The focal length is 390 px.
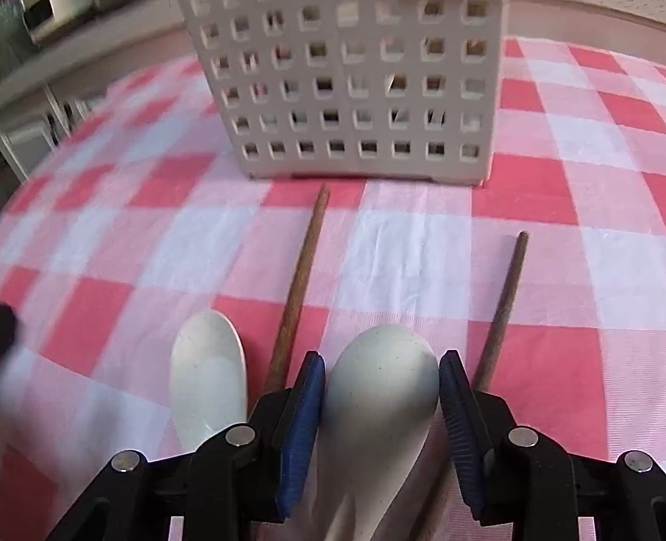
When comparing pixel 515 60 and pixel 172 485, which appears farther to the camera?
pixel 515 60

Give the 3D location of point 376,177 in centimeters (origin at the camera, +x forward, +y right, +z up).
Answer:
(20.9, 2.3, 5.1)

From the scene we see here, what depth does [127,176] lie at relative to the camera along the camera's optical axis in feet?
0.899

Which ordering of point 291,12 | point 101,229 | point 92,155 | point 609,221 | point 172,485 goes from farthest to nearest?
1. point 92,155
2. point 101,229
3. point 609,221
4. point 291,12
5. point 172,485

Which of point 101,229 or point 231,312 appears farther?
point 101,229

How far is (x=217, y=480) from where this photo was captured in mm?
64

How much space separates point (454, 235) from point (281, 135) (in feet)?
0.338

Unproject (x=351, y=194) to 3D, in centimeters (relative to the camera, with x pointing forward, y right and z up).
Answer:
(20.4, 0.9, 4.0)

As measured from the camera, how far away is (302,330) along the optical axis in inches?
6.22

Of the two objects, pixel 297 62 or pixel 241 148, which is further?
pixel 241 148

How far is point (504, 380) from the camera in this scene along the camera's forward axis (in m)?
0.127

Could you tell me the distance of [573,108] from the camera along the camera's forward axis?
0.231 metres

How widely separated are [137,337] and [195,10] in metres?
0.157

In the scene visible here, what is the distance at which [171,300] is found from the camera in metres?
0.182

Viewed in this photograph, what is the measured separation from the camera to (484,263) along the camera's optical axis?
0.161 metres

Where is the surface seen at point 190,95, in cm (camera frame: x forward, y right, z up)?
(35.3, -15.1, 17.7)

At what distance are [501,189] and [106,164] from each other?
1.046 ft

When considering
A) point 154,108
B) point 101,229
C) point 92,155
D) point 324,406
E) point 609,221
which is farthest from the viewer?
point 154,108

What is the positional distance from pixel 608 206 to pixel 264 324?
0.184m

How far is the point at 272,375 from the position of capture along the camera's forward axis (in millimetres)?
145

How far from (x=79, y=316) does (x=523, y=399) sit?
0.227 metres

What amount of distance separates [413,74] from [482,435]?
14.2 cm

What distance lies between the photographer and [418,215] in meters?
0.185
